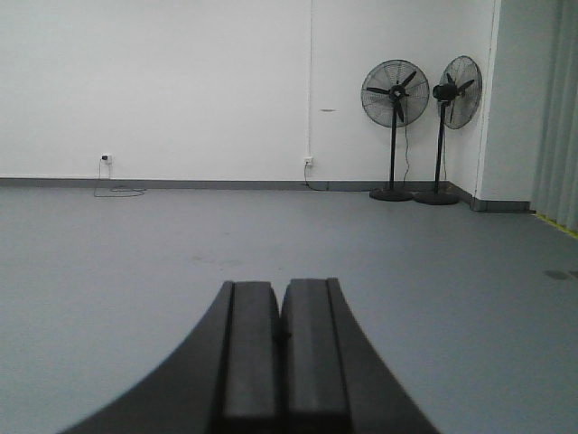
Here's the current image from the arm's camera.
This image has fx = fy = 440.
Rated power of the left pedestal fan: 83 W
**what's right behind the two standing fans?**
a white wall

**Tell me how far into the scene the white wall at x=181, y=81 sits, measured from the camera. (Unit: feet)**
13.8

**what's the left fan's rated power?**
The left pedestal fan is rated at 83 W.

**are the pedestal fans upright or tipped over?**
upright

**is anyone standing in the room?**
No, there's nobody in view.

